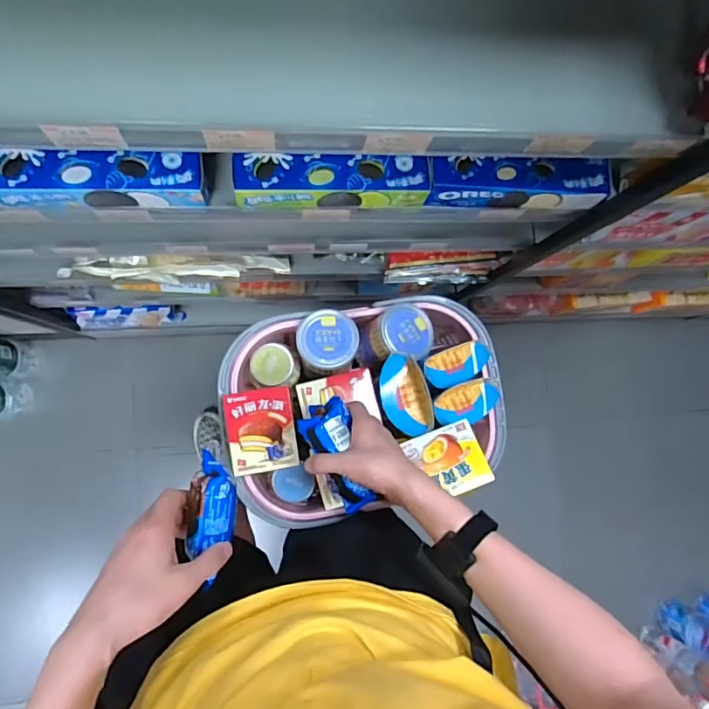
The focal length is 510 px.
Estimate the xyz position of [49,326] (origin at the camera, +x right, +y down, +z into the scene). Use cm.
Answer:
(-74.0, -6.9, 123.4)

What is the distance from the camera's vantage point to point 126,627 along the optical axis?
393 millimetres

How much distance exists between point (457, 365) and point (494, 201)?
0.257 meters

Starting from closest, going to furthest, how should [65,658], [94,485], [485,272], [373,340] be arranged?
[65,658]
[373,340]
[485,272]
[94,485]

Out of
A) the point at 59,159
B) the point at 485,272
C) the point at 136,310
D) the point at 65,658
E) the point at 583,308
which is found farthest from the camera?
the point at 583,308

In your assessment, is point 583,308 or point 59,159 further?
point 583,308

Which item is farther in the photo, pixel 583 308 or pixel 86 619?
pixel 583 308

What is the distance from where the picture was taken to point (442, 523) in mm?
492

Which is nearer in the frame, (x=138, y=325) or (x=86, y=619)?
(x=86, y=619)

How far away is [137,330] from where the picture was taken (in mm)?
1327

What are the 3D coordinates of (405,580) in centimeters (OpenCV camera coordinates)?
(5.3, 23.5, 52.9)

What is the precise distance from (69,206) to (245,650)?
0.472m

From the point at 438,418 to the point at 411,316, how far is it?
0.505 feet

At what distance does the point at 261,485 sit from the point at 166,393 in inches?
35.23

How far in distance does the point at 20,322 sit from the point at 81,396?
0.320 metres

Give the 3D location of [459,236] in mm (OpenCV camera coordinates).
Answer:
(152, -171, 736)

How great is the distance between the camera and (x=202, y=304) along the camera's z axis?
4.276 ft

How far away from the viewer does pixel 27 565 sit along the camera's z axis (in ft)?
4.788

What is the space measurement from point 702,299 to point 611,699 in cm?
135.9

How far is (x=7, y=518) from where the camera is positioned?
4.672 ft

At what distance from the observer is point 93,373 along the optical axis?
1467mm

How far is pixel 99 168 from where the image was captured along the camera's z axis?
0.509m

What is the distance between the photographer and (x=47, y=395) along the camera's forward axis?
142.2 centimetres
